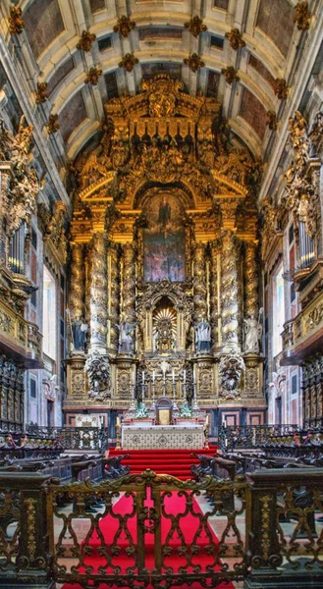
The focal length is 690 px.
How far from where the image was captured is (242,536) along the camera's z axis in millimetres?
7359

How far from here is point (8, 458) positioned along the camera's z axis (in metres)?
9.17

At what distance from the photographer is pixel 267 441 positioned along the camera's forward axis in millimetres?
18578

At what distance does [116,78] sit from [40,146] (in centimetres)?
607

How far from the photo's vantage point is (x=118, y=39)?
23281mm

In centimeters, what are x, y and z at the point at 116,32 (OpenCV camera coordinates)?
(-148, -859, 2264)

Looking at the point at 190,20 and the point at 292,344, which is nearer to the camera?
the point at 292,344

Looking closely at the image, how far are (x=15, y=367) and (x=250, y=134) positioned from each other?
1350 centimetres

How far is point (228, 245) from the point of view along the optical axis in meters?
25.7

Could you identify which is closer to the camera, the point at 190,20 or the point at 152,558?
the point at 152,558

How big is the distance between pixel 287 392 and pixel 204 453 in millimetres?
4200

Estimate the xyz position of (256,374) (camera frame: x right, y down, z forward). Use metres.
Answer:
(3.50, 2.94, 25.36)

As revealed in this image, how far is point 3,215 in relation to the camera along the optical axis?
16.0 meters

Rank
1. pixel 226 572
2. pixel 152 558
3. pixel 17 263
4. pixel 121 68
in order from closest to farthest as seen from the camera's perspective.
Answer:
pixel 226 572, pixel 152 558, pixel 17 263, pixel 121 68

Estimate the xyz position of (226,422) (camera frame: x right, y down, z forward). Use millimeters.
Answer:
(2302, 4551, 24484)

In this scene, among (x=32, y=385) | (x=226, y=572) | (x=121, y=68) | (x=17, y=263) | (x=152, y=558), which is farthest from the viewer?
(x=121, y=68)

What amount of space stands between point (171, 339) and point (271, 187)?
6854 mm

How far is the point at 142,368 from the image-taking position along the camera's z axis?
2602cm

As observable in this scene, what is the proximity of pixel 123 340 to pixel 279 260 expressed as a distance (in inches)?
261

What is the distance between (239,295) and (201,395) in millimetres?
3958

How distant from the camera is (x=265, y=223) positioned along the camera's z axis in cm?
2495

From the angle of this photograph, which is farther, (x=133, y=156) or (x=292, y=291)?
(x=133, y=156)

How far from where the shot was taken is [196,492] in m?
5.31
